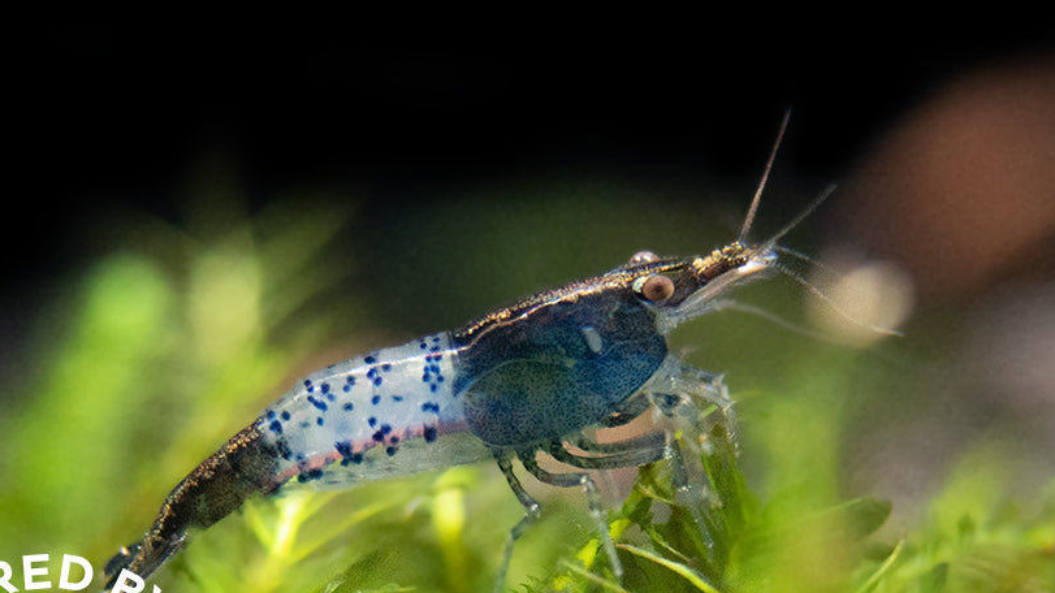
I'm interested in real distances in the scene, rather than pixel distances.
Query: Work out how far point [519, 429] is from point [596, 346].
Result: Roughly 0.004 m.
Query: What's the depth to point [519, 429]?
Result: That's 0.039 m.
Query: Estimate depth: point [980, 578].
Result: That's 0.029 m.
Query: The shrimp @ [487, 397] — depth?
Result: It's about 0.039 m away.
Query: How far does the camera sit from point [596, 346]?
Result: 0.039 m.
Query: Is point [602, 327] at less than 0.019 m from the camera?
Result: No
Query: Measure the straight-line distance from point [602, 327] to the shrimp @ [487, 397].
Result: Straight line: 0.004 m.
